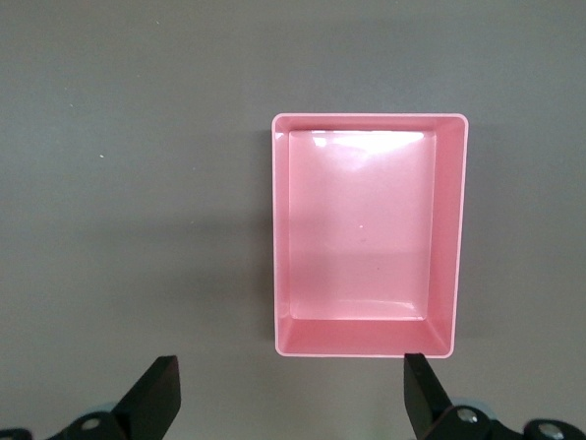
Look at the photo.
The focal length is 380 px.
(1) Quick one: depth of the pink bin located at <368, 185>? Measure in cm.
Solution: 57
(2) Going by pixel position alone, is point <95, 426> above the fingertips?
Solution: no
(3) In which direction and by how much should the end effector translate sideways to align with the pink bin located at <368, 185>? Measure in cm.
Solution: right 9
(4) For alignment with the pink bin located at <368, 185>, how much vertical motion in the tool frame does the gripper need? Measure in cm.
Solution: up 7
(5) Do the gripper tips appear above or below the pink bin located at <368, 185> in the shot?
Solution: below
